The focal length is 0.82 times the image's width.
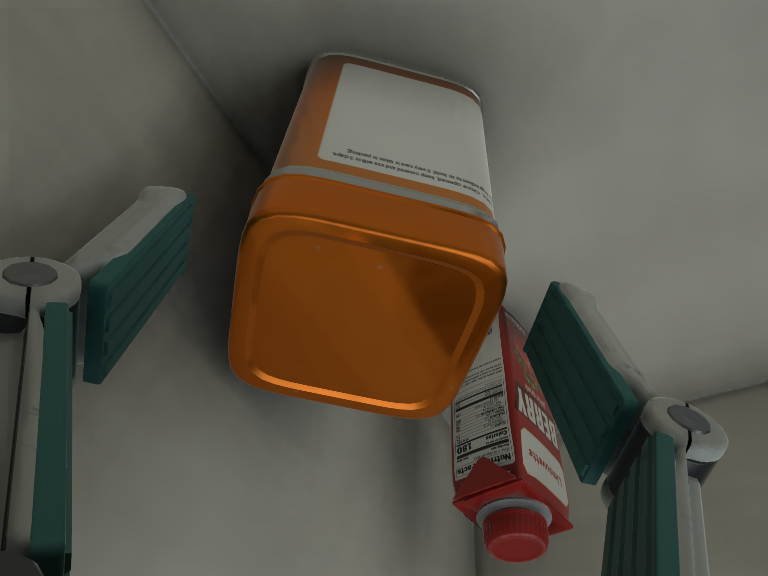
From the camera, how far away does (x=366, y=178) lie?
0.186 m

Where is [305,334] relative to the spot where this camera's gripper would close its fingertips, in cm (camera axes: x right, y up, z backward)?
(-2.0, -1.2, -2.3)

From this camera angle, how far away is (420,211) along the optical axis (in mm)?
178

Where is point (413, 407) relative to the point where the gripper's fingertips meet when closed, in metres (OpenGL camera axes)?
(0.014, -0.038, -0.042)

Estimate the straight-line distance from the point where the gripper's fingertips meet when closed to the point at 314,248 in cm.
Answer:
1.9

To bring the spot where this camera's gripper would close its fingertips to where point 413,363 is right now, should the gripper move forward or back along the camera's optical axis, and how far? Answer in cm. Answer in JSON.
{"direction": "forward", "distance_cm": 2.8}

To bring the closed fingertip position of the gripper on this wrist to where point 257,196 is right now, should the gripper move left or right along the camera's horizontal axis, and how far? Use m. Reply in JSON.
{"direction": "left", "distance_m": 0.031}

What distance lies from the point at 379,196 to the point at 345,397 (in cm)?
7.2

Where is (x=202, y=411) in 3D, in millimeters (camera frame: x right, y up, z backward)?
(-57, -39, -199)

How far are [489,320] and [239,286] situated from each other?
0.240 ft

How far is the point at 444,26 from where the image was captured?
9.63 inches

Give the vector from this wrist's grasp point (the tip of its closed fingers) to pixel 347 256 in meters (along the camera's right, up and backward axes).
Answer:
(-0.006, 0.011, -0.002)

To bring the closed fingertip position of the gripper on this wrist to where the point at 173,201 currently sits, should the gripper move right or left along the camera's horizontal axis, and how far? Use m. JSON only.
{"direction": "left", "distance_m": 0.050}

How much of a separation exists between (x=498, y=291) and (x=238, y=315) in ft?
0.253

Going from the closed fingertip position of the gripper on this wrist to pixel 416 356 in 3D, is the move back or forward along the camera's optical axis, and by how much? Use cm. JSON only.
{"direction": "forward", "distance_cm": 2.6}

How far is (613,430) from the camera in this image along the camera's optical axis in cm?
13.6

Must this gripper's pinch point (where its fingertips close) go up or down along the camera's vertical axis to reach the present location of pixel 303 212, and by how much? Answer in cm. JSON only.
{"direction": "up", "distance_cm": 2.2}

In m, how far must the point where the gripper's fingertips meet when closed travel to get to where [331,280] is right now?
0.014

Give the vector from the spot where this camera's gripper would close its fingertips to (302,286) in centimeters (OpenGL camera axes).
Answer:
(-1.9, 0.2, -1.0)

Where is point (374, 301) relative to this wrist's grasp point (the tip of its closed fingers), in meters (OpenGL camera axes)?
(0.002, -0.002, -0.012)
